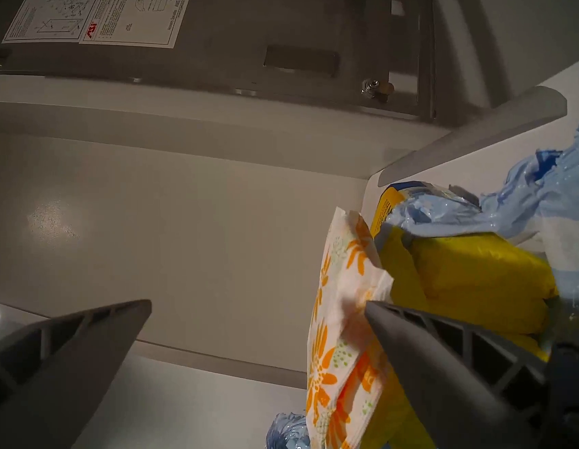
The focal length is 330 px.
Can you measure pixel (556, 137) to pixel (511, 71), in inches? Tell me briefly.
That's roughly 14.4 inches.
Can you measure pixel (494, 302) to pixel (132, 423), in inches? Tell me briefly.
That's roughly 110.8 inches.
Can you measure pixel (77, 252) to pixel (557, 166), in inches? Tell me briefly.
That's roughly 33.8 inches.
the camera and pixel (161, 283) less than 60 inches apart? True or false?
True
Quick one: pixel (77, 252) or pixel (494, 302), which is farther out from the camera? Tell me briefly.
It would be pixel (77, 252).
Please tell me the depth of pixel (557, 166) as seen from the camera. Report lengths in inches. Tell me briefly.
The camera is 5.1 inches from pixel (557, 166).
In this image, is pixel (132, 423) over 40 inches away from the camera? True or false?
True
